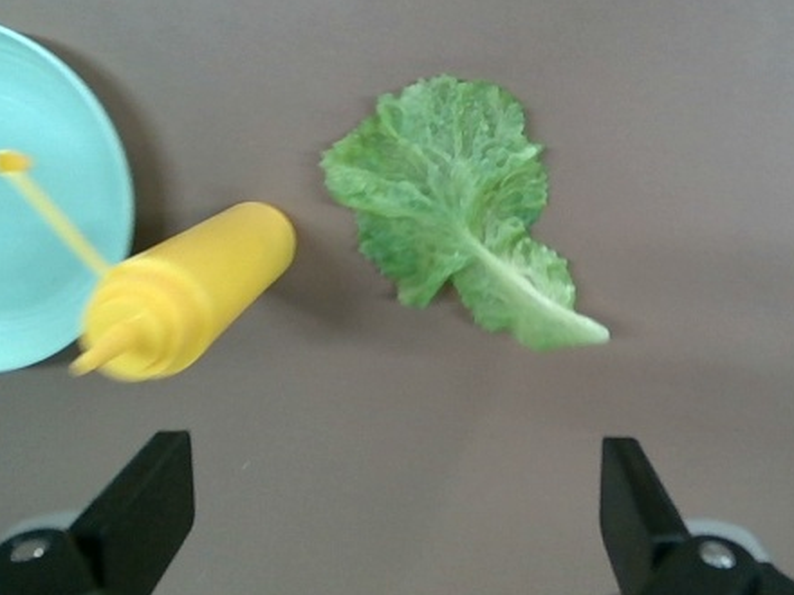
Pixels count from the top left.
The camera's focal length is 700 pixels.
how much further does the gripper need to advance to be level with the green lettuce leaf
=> 21.3 centimetres
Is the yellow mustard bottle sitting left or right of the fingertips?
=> left
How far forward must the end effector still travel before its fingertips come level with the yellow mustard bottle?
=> 9.1 centimetres
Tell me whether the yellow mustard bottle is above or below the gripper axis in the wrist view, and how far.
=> 0.8 centimetres up
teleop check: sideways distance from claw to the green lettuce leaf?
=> 0.9 centimetres right
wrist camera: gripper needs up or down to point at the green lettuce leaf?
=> up
